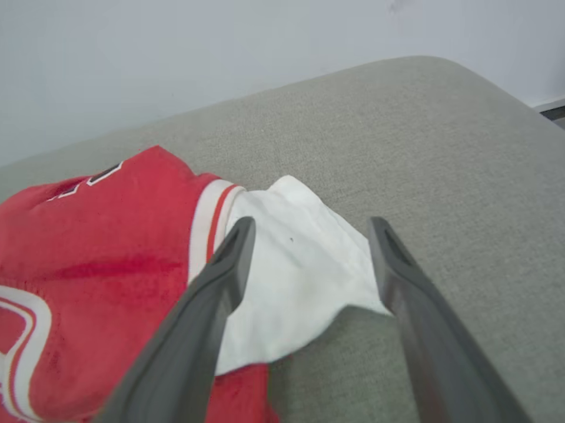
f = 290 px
From the camera's viewpoint, the farther of the spot at (3,74) and the spot at (119,279) is the spot at (3,74).
Along the camera's viewing axis, the spot at (394,260) is 8.5 cm out.
The estimated depth of the spot at (299,94) from the camera is 34.4 cm.
In camera coordinates, the spot at (9,112) has a depth of 50.9 cm.
The spot at (338,352) sits 14.8 cm from the camera.
The 3D distance between the spot at (9,112) and the spot at (119,279) comes to 55.2 cm.
